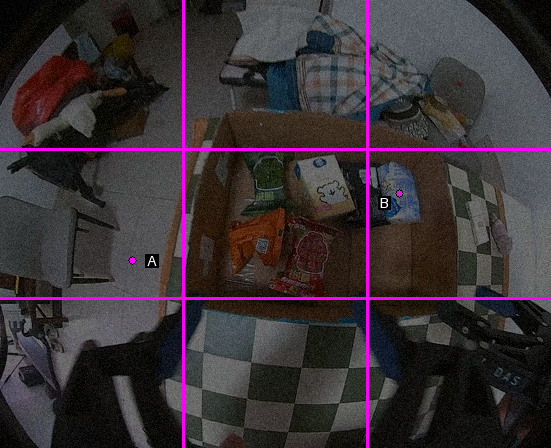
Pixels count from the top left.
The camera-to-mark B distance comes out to 0.288 metres.
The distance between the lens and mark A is 1.032 metres.
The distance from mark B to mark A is 1.298 metres.
